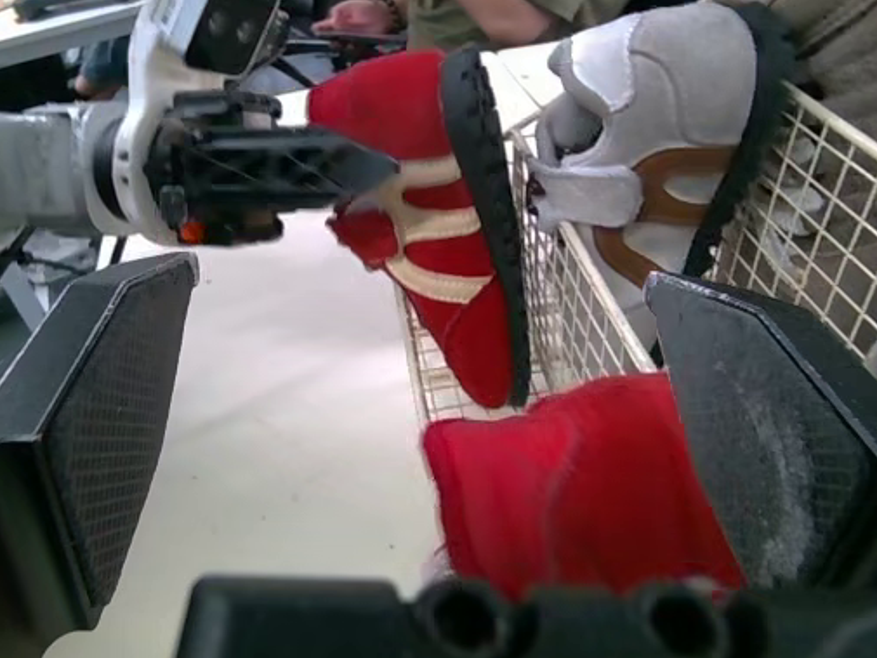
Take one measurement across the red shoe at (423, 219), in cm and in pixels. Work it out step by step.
True size ≈ 13.7 cm
Edge pixels: (391, 55), (453, 372)
Size in the image = sqrt((453 - 391)^2 + (372 - 55)^2) = 323 px
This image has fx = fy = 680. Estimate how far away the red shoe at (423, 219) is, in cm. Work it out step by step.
Distance from the camera = focal length * true size / size in the image = 680 * 13.7 / 323 = 28.8 cm
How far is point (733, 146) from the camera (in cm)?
22.9
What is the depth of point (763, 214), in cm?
26.4
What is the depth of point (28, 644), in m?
0.064
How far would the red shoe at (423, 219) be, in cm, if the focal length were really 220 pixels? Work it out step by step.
Distance from the camera = focal length * true size / size in the image = 220 * 13.7 / 323 = 9.3 cm
